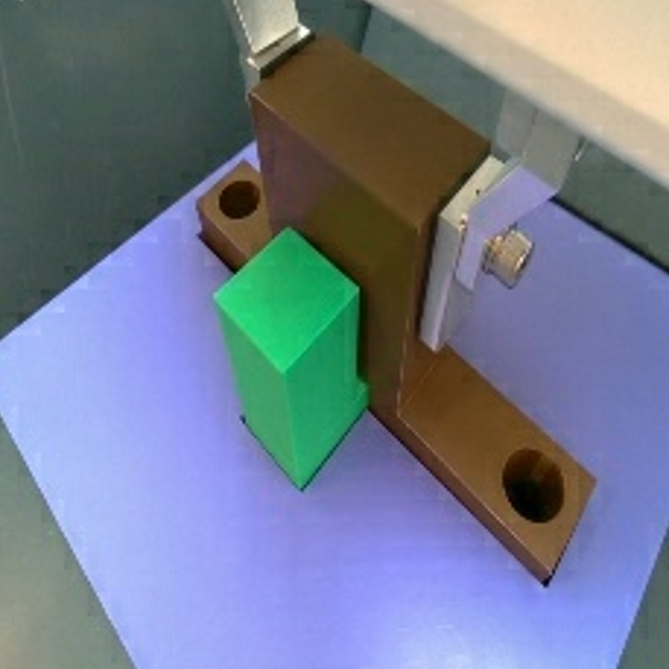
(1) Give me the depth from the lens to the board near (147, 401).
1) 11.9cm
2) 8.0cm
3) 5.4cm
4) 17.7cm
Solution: 4)
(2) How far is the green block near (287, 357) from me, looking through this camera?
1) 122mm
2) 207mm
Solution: 1)
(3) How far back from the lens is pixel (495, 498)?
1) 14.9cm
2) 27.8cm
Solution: 1)
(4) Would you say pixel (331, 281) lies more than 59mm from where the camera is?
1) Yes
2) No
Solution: 1)
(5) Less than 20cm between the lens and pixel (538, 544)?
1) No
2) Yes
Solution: 2)
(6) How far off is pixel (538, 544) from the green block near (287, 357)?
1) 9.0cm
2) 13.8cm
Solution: 1)
